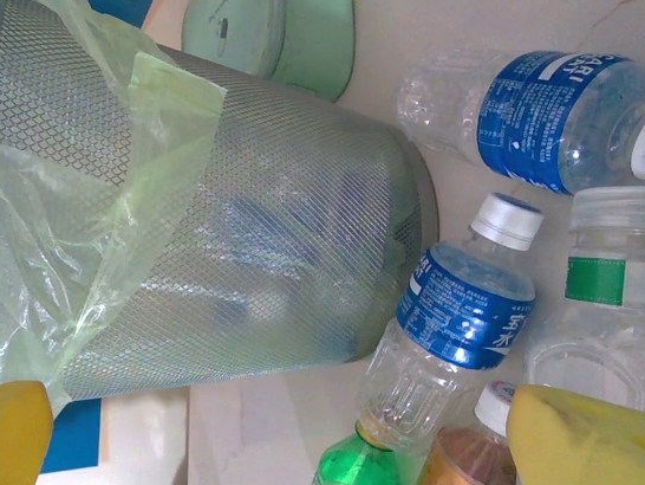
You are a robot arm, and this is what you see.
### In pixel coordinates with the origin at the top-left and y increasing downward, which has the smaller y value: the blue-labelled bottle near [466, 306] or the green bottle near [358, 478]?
the blue-labelled bottle

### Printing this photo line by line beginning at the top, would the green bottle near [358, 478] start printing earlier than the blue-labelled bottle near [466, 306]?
no

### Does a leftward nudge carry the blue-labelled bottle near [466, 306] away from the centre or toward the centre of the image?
toward the centre

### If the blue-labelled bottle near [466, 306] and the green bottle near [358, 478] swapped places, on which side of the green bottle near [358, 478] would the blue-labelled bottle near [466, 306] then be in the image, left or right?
left

